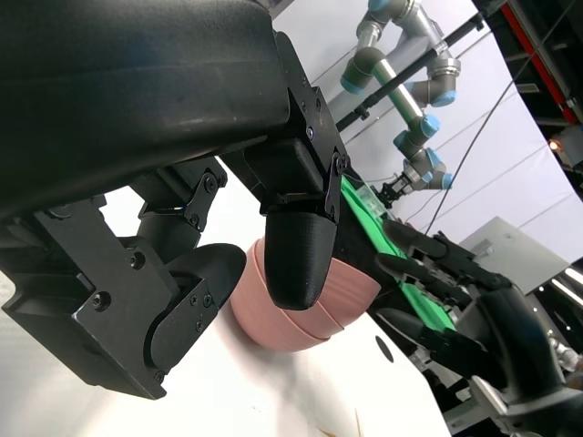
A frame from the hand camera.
deeper object, pixel (271, 317) vs pixel (155, 128): pixel (271, 317)
pixel (202, 279) depth: 11.4 centimetres
distance pixel (202, 279) to pixel (492, 92): 227.1 centimetres
pixel (555, 66) vs pixel (236, 126) closest: pixel (236, 126)
pixel (492, 92) camera depth: 196.5 centimetres
dist pixel (271, 317) to pixel (236, 126): 23.9 centimetres
